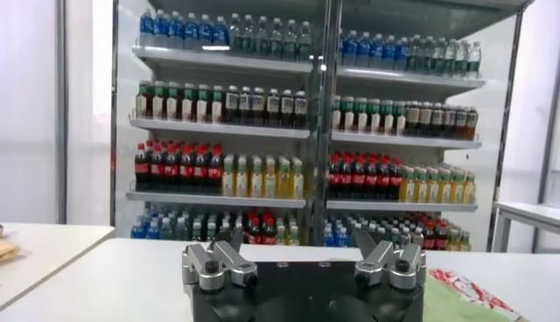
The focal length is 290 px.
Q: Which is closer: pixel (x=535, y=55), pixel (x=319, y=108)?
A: Pixel (x=319, y=108)
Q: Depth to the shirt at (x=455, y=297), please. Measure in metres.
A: 0.50 metres
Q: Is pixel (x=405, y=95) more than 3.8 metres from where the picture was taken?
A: No
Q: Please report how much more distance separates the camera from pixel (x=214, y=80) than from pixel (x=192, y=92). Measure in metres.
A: 0.24 metres
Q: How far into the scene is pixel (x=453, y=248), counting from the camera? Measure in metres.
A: 1.60 metres
